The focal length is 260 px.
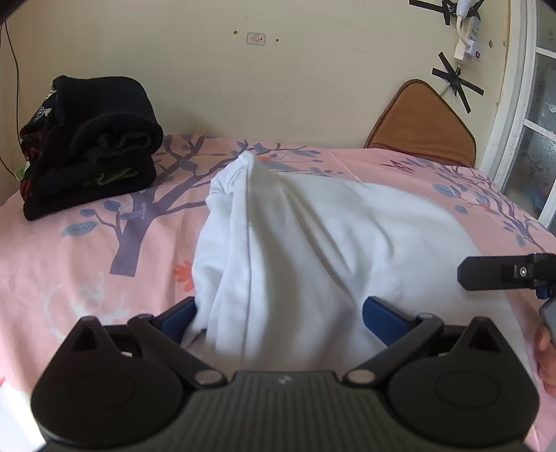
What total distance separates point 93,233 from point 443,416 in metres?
0.264

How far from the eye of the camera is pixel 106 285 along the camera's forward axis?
151 mm

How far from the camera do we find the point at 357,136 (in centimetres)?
50.8

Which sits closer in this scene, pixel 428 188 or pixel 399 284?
pixel 399 284

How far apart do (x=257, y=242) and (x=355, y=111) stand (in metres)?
0.473

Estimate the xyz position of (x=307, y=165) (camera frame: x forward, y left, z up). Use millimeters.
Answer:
(394, -37, 114)

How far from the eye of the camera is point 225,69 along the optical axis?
37.4 centimetres

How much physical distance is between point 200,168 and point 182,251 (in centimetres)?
18.2

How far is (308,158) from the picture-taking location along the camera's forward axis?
1.398ft

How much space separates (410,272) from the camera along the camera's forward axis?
130 millimetres

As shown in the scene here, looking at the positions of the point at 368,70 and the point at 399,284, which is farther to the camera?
the point at 368,70

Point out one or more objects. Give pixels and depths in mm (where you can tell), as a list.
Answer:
- white garment (313, 240)
- brown cushion (424, 125): 499 mm

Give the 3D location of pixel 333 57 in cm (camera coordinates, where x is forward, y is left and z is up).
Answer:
(39.5, -9.5, 34.2)

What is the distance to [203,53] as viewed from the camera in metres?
0.346

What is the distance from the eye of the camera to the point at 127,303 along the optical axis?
0.469 feet

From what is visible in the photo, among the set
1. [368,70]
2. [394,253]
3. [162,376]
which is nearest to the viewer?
[162,376]

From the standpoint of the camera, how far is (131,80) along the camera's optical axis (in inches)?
11.01

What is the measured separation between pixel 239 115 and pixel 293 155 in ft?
0.424
